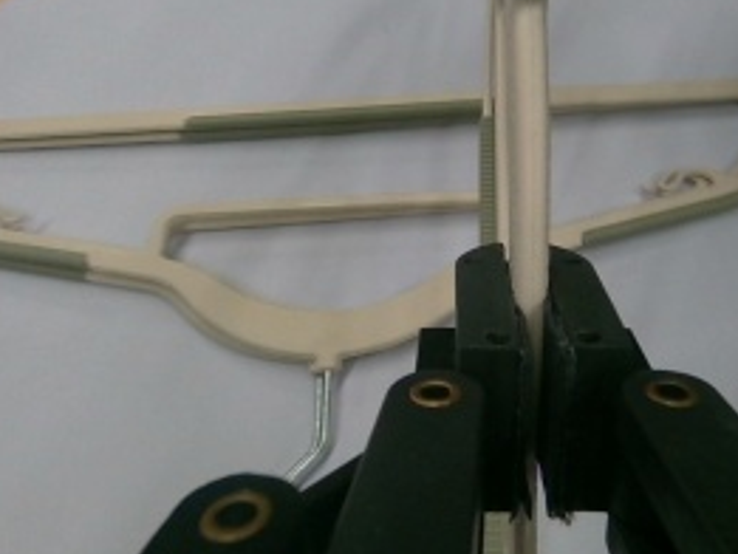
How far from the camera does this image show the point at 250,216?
0.916ft

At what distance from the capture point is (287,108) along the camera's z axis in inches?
11.76

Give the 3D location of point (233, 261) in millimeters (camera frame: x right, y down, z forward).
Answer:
(-56, -7, 270)

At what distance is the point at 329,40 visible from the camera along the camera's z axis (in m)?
0.331

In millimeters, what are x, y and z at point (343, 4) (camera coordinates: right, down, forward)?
(-13, -153, 345)

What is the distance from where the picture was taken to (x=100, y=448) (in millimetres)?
239

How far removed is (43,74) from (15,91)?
0.053 ft

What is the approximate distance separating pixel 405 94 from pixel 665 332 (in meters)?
0.163

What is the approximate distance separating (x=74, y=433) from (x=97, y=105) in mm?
172

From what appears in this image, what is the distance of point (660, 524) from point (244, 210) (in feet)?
0.778

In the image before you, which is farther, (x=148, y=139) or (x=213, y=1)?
(x=213, y=1)

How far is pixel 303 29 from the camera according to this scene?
33.8 centimetres

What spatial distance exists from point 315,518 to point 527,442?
35 mm

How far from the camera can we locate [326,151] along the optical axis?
0.293 metres

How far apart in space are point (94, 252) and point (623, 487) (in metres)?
0.254

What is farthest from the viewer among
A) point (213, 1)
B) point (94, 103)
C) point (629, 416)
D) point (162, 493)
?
point (213, 1)

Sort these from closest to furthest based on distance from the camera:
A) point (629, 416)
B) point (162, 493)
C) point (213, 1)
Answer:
point (629, 416)
point (162, 493)
point (213, 1)

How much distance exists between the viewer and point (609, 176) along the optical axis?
0.857ft

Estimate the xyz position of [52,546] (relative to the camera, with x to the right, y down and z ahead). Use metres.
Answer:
(-0.105, 0.091, 0.224)

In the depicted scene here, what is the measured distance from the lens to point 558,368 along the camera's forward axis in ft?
0.261

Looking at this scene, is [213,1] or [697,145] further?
[213,1]

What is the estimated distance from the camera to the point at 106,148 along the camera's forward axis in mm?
314
